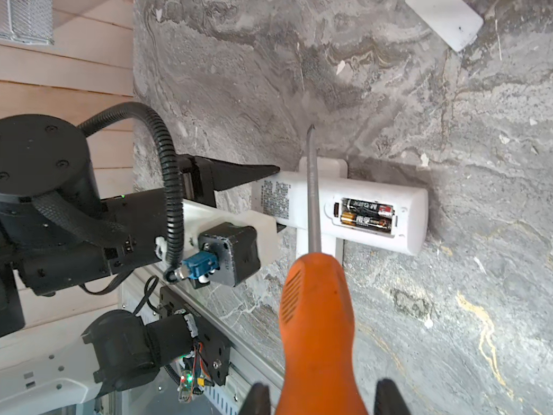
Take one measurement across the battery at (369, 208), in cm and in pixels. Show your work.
Actual size ≈ 4.0 cm
Edges: (345, 204), (393, 212)
Size in the image = √((393 - 345)² + (212 - 204)²) = 49 px
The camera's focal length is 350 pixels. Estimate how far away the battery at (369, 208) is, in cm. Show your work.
Distance from the camera = focal length × actual size / size in the image = 350 × 4.0 / 49 = 28.6 cm
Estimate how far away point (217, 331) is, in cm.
51.1
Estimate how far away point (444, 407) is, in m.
0.29
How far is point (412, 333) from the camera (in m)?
0.30
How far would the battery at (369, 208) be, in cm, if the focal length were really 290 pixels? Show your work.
Distance from the camera = focal length × actual size / size in the image = 290 × 4.0 / 49 = 23.7 cm
